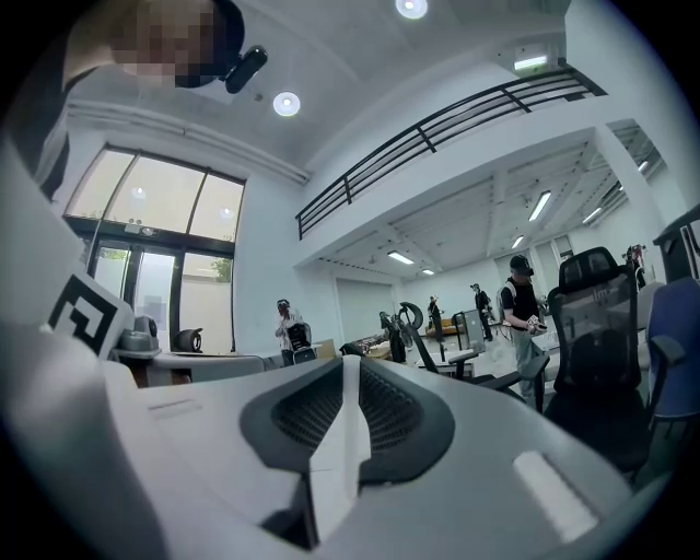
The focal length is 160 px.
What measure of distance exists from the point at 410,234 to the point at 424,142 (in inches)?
67.07

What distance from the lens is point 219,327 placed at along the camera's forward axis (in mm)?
2296

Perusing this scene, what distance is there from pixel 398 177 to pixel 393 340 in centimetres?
323.0

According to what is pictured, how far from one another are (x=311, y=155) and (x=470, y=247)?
4872 mm

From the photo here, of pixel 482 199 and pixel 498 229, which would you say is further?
pixel 498 229

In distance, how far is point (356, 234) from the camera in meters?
2.481

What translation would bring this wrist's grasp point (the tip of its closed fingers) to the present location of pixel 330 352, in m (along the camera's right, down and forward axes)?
(-0.442, 1.566, 3.210)

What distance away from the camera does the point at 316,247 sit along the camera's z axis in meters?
2.846

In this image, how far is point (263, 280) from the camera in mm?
2793

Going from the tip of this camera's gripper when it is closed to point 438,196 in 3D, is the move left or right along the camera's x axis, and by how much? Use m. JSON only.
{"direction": "right", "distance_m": 1.072}

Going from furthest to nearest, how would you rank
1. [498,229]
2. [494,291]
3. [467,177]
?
1. [494,291]
2. [498,229]
3. [467,177]

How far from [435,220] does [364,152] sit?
1804 millimetres

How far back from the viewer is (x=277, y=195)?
136.42 inches

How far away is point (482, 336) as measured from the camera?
117.70 inches

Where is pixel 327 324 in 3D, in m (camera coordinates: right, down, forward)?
(-0.547, 1.066, 3.604)

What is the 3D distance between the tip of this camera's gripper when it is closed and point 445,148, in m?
2.334

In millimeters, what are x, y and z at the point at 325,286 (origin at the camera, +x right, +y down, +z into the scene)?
(-629, 212, 3866)

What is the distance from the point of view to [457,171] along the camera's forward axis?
1407 millimetres

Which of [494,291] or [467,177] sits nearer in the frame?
[467,177]

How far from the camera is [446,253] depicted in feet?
14.322

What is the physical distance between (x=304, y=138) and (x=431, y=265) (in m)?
4.988

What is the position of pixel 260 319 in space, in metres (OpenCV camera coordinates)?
(-1.564, 0.737, 2.571)

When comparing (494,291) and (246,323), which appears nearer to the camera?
(246,323)

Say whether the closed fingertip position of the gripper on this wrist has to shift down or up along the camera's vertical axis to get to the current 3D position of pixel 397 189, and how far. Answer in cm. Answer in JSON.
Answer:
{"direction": "up", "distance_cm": 114.5}

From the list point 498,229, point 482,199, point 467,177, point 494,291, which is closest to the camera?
point 467,177

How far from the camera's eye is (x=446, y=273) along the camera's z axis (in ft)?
16.601

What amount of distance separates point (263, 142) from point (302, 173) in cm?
123.7
